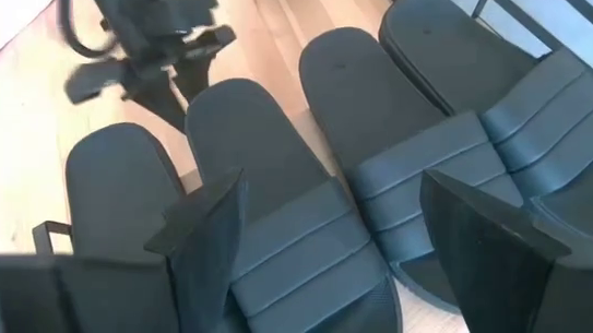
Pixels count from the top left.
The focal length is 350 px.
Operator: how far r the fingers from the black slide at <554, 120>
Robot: approximately 19.0 centimeters
